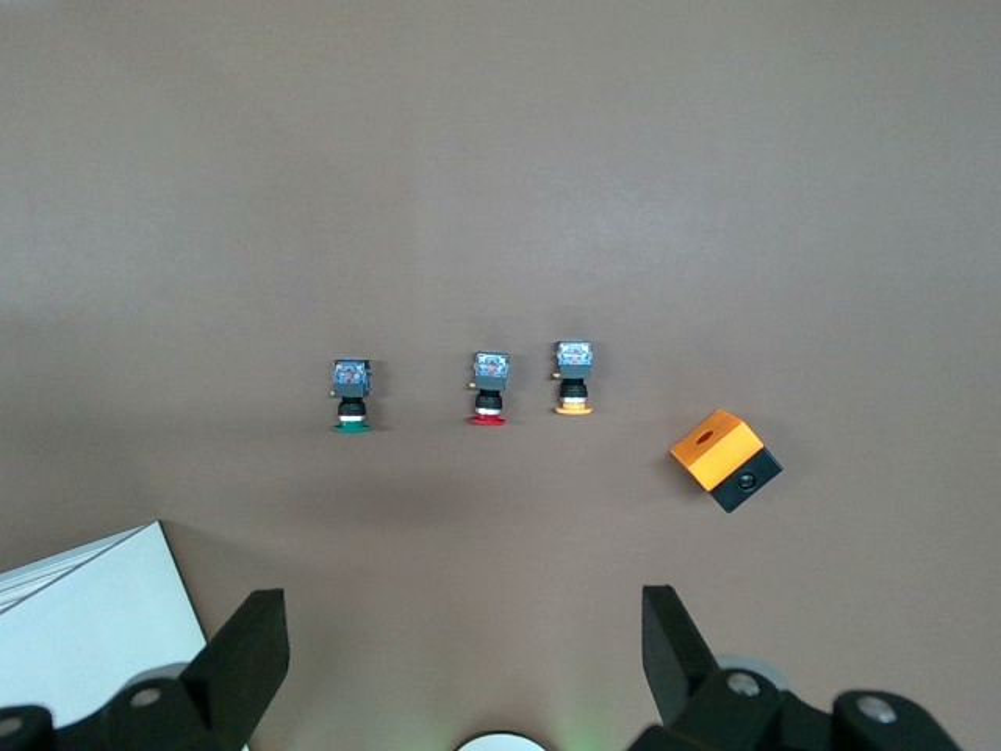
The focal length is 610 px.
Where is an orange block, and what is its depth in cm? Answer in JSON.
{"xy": [721, 445], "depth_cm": 59.5}
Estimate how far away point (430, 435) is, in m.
0.676
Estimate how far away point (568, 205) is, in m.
0.642
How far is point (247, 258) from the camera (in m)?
0.656
